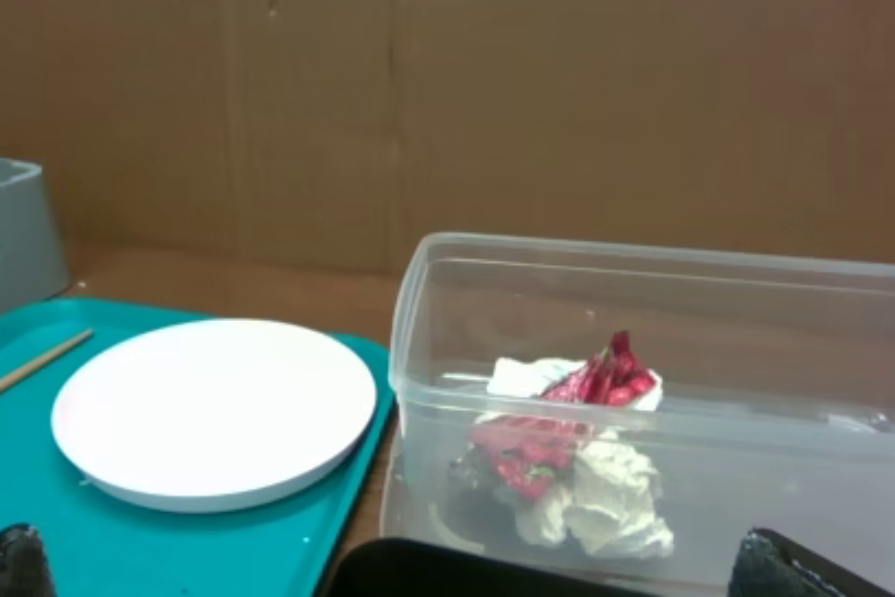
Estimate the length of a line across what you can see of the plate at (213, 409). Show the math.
Actual size ≈ 17.7 cm
Edge pixels: (53, 417), (369, 417)
Size in pixels = 369 - 53 = 316 px
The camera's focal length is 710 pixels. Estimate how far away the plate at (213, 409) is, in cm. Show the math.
Depth = focal length * actual size / size in pixels = 710 * 17.7 / 316 = 39.8 cm
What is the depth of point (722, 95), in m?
0.521
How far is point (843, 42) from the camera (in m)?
0.488
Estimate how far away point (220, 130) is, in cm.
63.0
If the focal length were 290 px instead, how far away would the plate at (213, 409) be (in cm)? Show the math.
Depth = focal length * actual size / size in pixels = 290 * 17.7 / 316 = 16.2 cm
